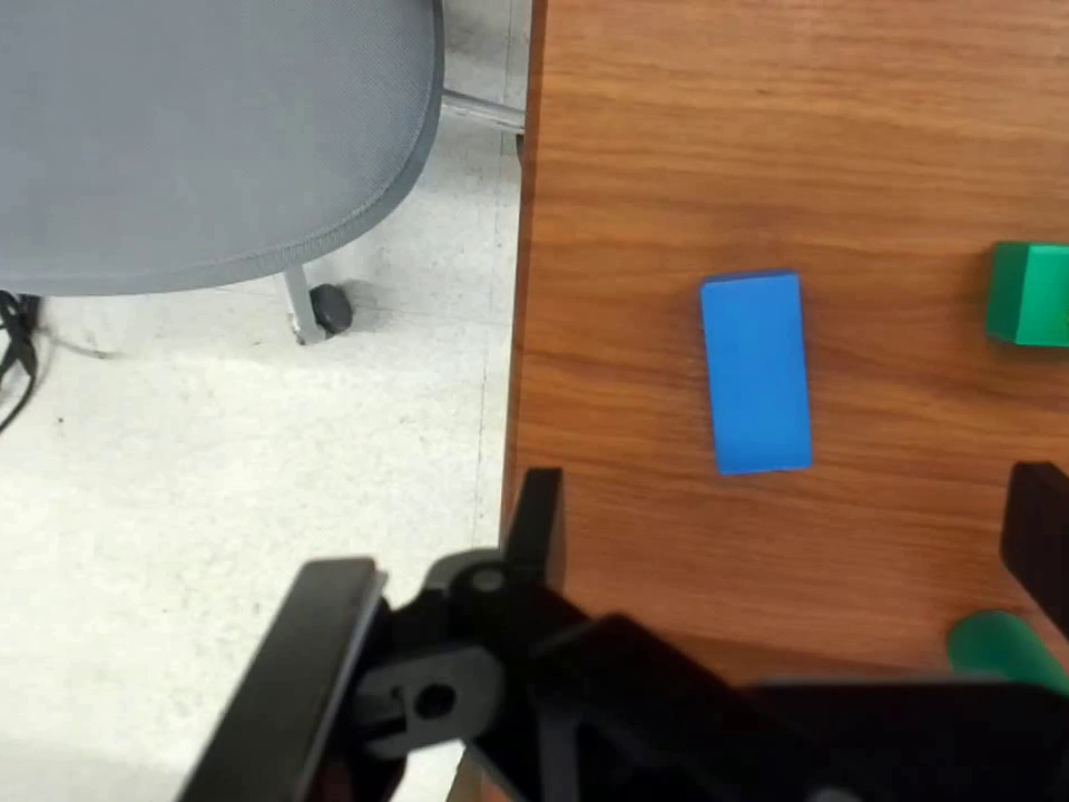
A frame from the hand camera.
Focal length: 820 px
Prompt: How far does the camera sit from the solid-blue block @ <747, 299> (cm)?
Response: 24.5 cm

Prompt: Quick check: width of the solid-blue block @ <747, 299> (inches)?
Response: 1.1 in

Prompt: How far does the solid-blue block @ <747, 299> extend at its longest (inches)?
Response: 2.4 in

